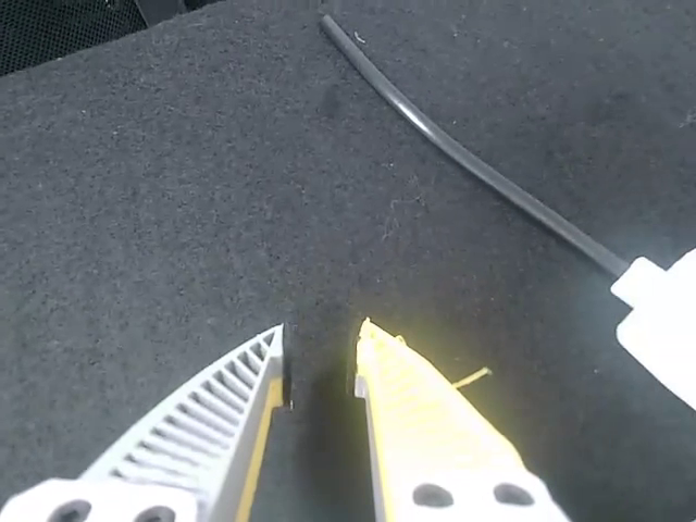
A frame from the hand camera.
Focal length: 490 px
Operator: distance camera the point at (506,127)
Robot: 16.1cm
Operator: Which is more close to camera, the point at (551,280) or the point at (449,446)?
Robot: the point at (449,446)
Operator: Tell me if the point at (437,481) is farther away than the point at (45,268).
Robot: no
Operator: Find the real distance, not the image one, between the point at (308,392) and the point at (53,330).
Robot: 8.3cm
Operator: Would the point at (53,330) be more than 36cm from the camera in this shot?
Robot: no
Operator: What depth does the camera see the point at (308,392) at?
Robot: 14.1cm
